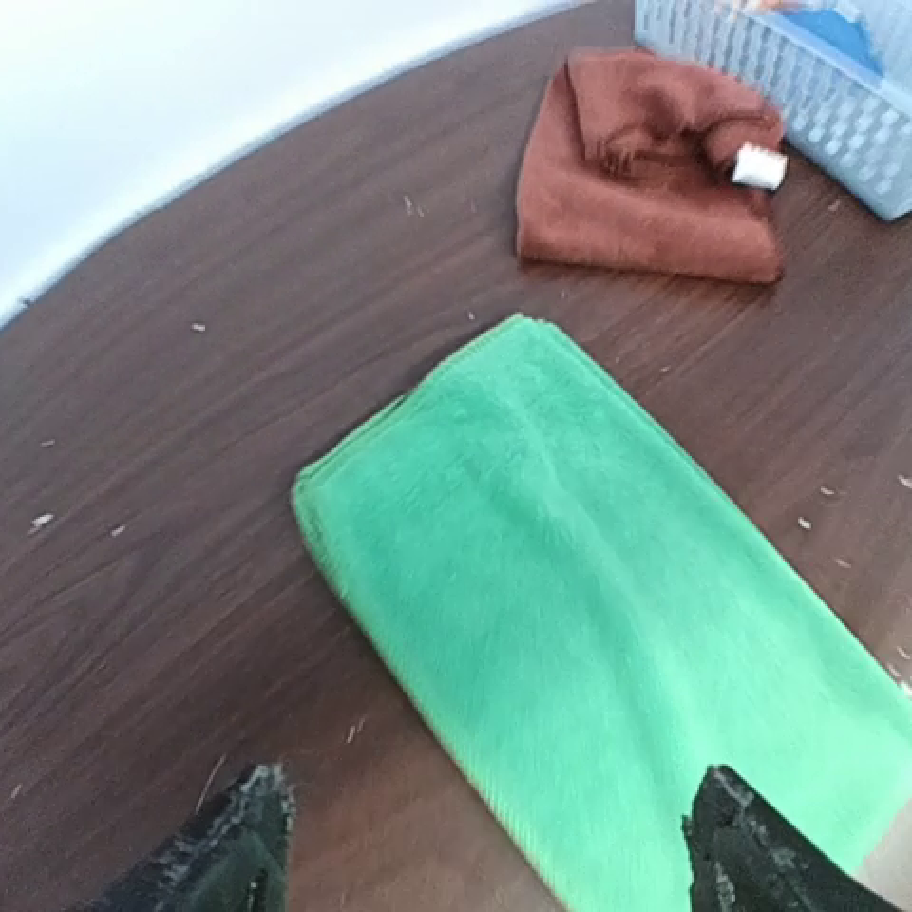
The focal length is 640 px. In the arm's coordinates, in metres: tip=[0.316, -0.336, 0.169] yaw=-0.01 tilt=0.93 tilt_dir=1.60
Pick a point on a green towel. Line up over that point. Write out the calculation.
Green towel: pixel (591, 627)
Where the gripper would land: (506, 803)
Error right in the image ≈ 0.035 m
Error up in the image ≈ 0.070 m
Image right, in the arm's axes = (cos(yaw), sin(yaw)) = (cos(-0.01), sin(-0.01)) = (1.000, -0.010)
Image up, in the arm's axes = (-sin(yaw), cos(yaw)) = (0.010, 1.000)
Move = error right × image right + error up × image up = 0.035 × (1.000, -0.010) + 0.070 × (0.010, 1.000) = (0.036, 0.070) m
New position = tip + move = (0.316, -0.336) + (0.036, 0.070) = (0.352, -0.266) m
Distance to move = √(0.036² + 0.070²) = 0.079 m
Lined up already (within 0.02 m)? 0.079 ≥ 0.02, so no
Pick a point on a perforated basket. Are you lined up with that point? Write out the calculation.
Perforated basket: pixel (905, 133)
Where the gripper would land: (506, 803)
Error right in the image ≈ 0.246 m
Error up in the image ≈ 0.320 m
Image right, in the arm's axes = (cos(yaw), sin(yaw)) = (cos(-0.01), sin(-0.01)) = (1.000, -0.010)
Image up, in the arm's axes = (-sin(yaw), cos(yaw)) = (0.010, 1.000)
Move = error right × image right + error up × image up = 0.246 × (1.000, -0.010) + 0.320 × (0.010, 1.000) = (0.249, 0.318) m
New position = tip + move = (0.316, -0.336) + (0.249, 0.318) = (0.565, -0.018) m
Distance to move = √(0.249² + 0.318²) = 0.404 m
Lined up (within 0.02 m)? 0.404 ≥ 0.02, so no
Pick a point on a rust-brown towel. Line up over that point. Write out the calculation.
Rust-brown towel: pixel (639, 133)
Where the gripper would land: (506, 803)
Error right in the image ≈ 0.086 m
Error up in the image ≈ 0.345 m
Image right, in the arm's axes = (cos(yaw), sin(yaw)) = (cos(-0.01), sin(-0.01)) = (1.000, -0.010)
Image up, in the arm's axes = (-sin(yaw), cos(yaw)) = (0.010, 1.000)
Move = error right × image right + error up × image up = 0.086 × (1.000, -0.010) + 0.345 × (0.010, 1.000) = (0.089, 0.344) m
New position = tip + move = (0.316, -0.336) + (0.089, 0.344) = (0.405, 0.008) m
Distance to move = √(0.089² + 0.344²) = 0.355 m
Lined up already (within 0.02 m)? 0.355 ≥ 0.02, so no
